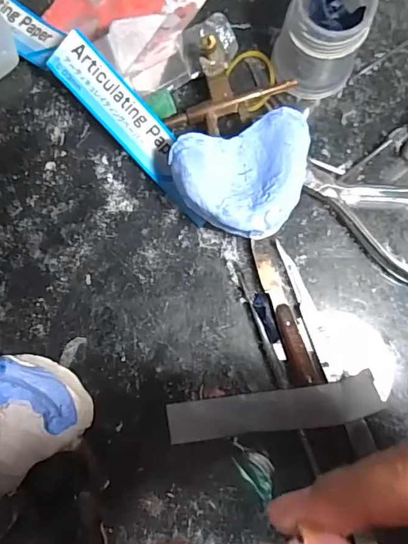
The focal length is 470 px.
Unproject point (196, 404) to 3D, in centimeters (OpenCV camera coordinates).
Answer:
(-0.4, 7.1, 24.5)

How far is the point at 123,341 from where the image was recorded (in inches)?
9.88

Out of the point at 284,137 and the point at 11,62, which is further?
the point at 11,62

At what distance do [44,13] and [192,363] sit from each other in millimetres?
217

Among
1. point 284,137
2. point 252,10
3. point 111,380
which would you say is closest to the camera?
point 284,137

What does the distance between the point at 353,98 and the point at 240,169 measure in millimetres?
87

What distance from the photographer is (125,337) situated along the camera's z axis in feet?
0.825

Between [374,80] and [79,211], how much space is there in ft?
0.592

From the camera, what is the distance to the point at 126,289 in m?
0.255

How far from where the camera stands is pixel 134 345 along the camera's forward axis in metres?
0.251

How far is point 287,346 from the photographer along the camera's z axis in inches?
9.62

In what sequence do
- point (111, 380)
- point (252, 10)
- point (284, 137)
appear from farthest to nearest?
point (252, 10)
point (111, 380)
point (284, 137)

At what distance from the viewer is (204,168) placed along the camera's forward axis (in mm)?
227

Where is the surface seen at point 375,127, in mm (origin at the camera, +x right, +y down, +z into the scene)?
(95, -80, 269)

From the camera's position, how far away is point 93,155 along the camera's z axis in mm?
262

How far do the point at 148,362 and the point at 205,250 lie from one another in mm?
68

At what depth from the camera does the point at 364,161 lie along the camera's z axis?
0.870 ft

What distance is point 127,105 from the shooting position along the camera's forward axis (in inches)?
9.96

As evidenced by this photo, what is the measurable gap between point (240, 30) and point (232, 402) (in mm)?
208

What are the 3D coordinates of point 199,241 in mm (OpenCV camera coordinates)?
(-3, -16, 257)

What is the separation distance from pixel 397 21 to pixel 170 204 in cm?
16.7

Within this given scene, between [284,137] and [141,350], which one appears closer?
[284,137]
